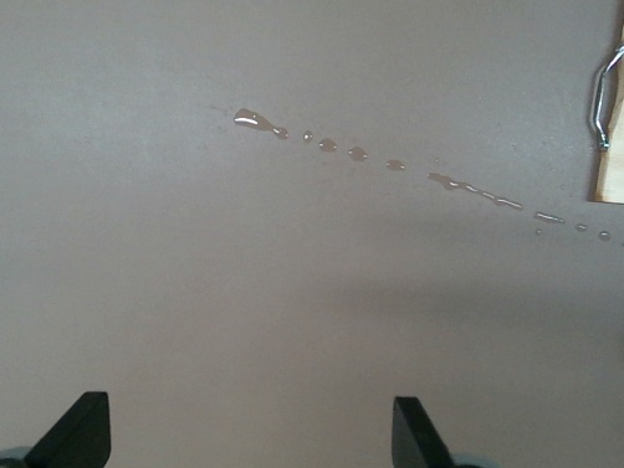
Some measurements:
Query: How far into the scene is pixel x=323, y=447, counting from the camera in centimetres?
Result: Approximately 63.0cm
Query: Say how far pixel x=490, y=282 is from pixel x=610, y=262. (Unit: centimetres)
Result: Approximately 14.6cm
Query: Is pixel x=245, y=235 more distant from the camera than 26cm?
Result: Yes
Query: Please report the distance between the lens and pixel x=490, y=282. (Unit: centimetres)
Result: Approximately 60.4cm
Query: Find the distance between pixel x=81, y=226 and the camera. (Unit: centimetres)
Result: Approximately 58.1cm
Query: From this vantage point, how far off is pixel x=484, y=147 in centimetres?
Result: Approximately 58.1cm
